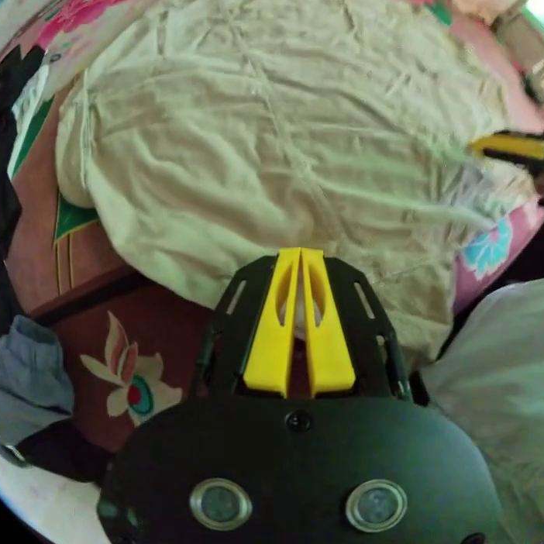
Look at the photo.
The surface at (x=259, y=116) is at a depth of 0.176m.
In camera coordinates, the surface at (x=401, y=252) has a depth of 0.191m.
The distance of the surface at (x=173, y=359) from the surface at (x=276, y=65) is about 0.328m.
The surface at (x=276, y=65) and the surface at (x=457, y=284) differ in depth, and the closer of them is the surface at (x=276, y=65).
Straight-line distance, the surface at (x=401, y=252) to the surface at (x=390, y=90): 0.213m.
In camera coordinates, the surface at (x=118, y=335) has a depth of 0.186m.
